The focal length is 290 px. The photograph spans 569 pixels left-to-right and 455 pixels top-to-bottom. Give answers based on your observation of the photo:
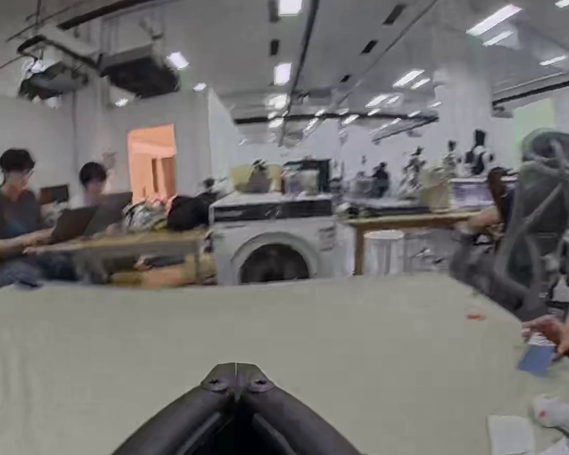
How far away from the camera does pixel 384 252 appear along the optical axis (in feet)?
7.374

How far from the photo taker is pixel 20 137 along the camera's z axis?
3.619 metres

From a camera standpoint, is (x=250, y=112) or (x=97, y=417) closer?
(x=97, y=417)

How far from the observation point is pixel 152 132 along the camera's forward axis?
5812mm

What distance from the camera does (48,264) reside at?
1.305 metres

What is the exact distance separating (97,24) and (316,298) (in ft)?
22.250

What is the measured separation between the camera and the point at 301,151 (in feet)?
26.110

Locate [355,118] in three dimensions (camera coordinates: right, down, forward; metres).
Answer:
(2.073, -3.067, 7.841)

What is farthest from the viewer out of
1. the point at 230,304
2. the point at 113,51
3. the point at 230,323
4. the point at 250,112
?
the point at 250,112

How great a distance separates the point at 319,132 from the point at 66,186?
6.499 meters

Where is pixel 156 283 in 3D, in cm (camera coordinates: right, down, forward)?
(-71.6, 31.9, 150.7)

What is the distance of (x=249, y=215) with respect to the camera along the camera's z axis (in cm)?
132.8

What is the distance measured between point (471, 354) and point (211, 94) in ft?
21.830

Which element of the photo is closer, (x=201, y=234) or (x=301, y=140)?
(x=201, y=234)

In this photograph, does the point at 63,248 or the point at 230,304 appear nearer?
the point at 230,304

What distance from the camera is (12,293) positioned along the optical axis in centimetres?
86.3

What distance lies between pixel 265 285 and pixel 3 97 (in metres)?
5.724

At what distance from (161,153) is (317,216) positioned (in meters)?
5.616

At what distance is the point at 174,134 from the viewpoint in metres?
5.832

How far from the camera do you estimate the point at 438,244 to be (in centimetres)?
358.3

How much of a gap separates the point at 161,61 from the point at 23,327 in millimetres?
5658

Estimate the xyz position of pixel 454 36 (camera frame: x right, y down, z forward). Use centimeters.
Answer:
(397.7, -420.9, 498.8)

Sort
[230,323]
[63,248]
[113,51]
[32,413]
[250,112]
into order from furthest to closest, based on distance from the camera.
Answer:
[250,112], [113,51], [63,248], [230,323], [32,413]
